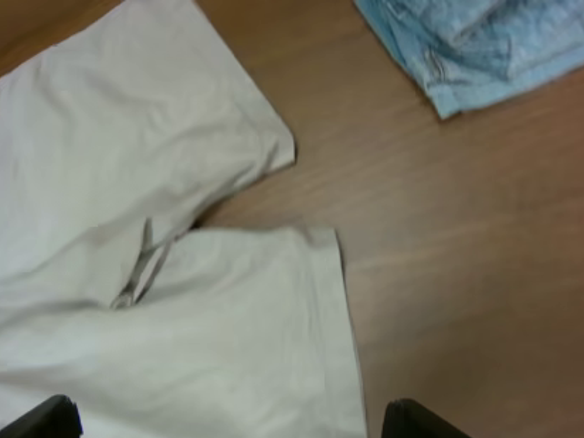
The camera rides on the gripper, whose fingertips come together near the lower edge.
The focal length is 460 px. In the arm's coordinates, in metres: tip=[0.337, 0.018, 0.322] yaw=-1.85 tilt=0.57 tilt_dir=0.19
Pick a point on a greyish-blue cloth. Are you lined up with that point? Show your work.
Greyish-blue cloth: pixel (481, 50)
Spot straight below the gripper: (334, 319)
Error right in the picture ~ 0.120 m
Error up in the picture ~ 0.220 m
Picture right, in the arm's axes = (cos(yaw), sin(yaw)) = (cos(-1.85), sin(-1.85)) = (-0.276, -0.961)
Picture up, in the arm's axes = (-sin(yaw), cos(yaw)) = (0.961, -0.276)
Move = error right * picture right + error up * picture up = 0.120 * (-0.276, -0.961) + 0.220 * (0.961, -0.276) = (0.178, -0.176) m
Goal = tip + move = (0.337, 0.018) + (0.178, -0.176) = (0.515, -0.158) m
Distance to move = sqrt(0.178**2 + (-0.176)**2) = 0.250 m
Lined up (within 0.02 m)? 0.250 >= 0.02, so no
